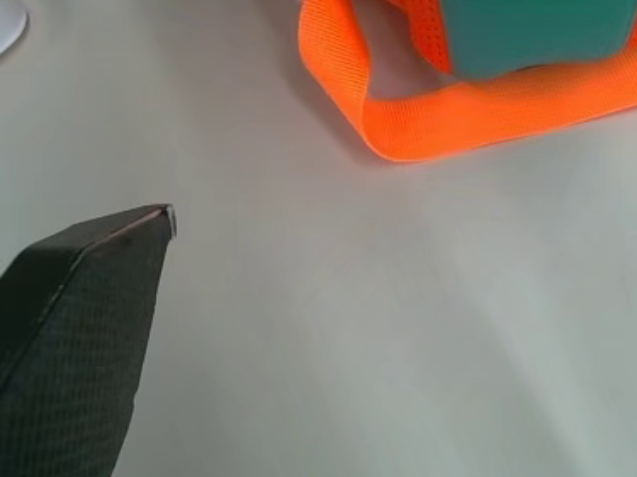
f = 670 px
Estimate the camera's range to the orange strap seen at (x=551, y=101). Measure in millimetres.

176 mm

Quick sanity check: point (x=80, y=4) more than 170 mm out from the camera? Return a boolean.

true

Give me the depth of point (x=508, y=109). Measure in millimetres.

178 mm

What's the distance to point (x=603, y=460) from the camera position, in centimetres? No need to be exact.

15 cm

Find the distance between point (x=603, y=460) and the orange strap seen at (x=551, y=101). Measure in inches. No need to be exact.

4 in

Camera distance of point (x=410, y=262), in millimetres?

178 mm

